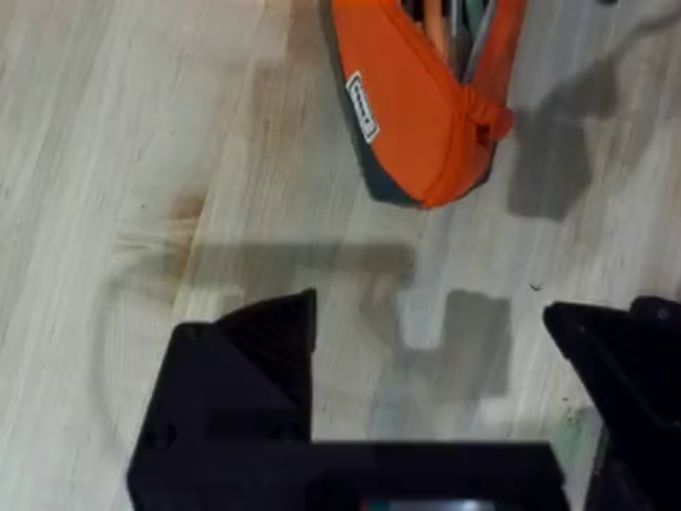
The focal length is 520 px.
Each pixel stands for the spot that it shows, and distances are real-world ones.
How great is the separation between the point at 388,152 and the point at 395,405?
160mm

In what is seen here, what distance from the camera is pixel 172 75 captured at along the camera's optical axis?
1.057 feet

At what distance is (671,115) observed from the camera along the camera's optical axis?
0.358 m

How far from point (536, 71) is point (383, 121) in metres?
0.133

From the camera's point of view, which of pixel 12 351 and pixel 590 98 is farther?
pixel 590 98

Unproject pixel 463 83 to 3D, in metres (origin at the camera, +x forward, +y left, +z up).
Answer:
(0.263, -0.061, 0.086)

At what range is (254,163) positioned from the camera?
12.88 inches

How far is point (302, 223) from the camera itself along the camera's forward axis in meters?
0.330

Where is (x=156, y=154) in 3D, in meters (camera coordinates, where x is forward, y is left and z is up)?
(0.321, 0.116, 0.064)

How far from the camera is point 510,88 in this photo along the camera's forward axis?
0.346 m

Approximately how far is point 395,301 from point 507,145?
0.126m

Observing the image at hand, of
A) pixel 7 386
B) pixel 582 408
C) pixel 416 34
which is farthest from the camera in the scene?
pixel 582 408

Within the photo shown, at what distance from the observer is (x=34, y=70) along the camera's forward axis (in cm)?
31.3

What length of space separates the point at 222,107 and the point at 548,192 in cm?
21.9

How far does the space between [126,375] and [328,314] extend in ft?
0.433

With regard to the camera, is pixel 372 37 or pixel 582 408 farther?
pixel 582 408

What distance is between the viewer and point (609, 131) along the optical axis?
1.158 feet

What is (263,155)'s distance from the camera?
328 millimetres

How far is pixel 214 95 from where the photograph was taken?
325mm

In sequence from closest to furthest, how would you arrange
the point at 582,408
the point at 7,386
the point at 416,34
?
the point at 416,34, the point at 7,386, the point at 582,408

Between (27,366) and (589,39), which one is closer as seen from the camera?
(27,366)

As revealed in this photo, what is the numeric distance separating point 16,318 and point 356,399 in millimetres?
219

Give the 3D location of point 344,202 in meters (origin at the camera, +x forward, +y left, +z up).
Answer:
(0.333, -0.002, 0.034)
